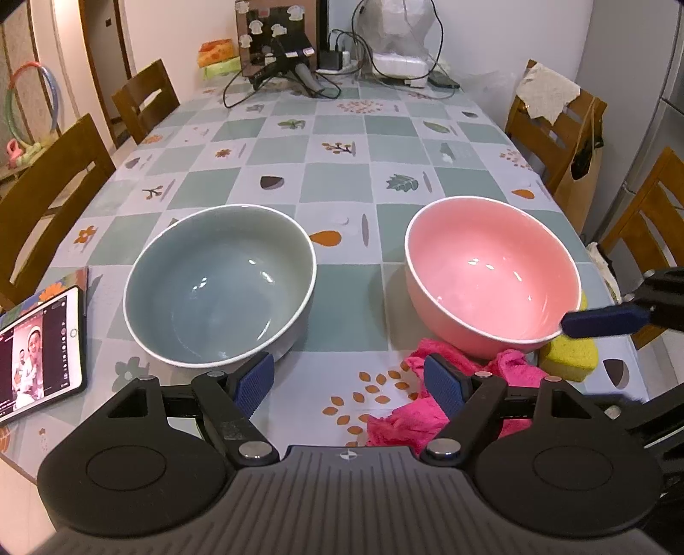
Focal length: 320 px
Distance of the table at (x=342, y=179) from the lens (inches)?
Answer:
17.2
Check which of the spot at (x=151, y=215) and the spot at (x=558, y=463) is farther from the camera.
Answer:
spot at (x=151, y=215)
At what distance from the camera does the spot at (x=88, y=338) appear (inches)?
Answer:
10.3
